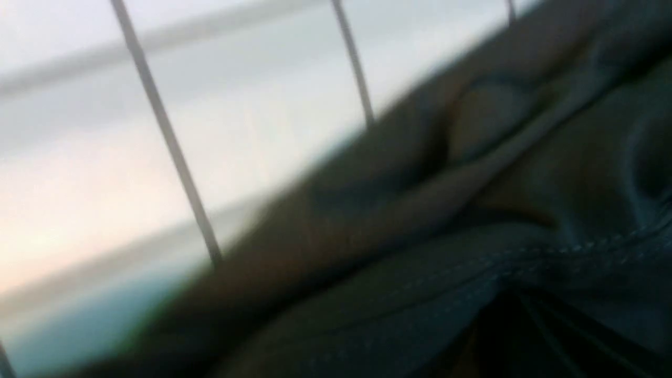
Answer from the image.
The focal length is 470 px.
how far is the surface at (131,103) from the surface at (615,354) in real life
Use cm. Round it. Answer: The estimated distance from the surface at (131,103) to the surface at (615,354) is 14 cm.
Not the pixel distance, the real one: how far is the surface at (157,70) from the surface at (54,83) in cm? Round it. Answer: Measured in 3D, the distance from the surface at (157,70) to the surface at (54,83) is 3 cm.
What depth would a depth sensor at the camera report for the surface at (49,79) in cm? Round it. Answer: In this image, the depth of the surface at (49,79) is roughly 14 cm.
